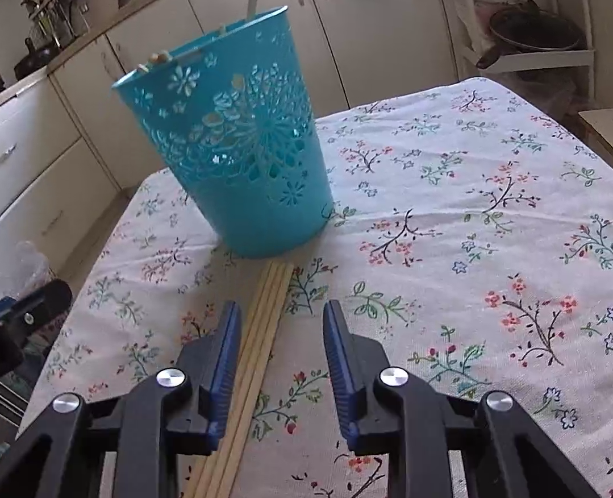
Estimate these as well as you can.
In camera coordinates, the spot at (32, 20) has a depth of 44.9 inches.
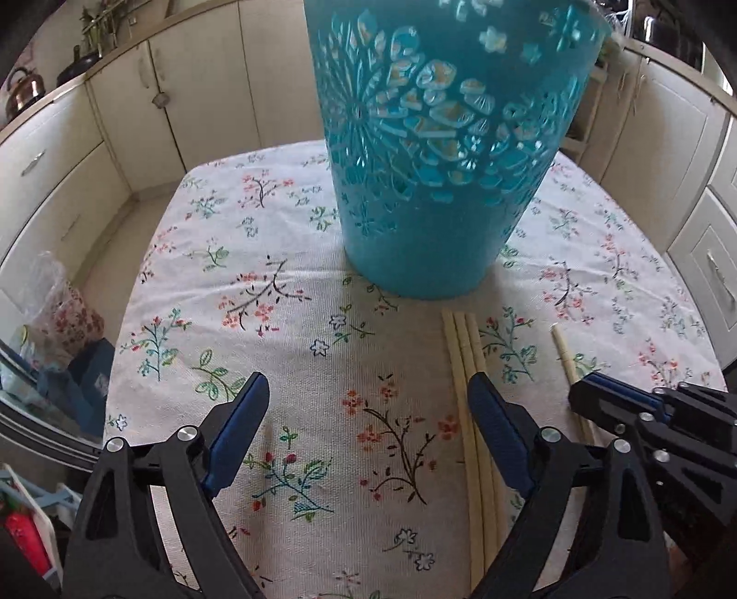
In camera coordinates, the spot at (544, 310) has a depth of 6.0 inches.
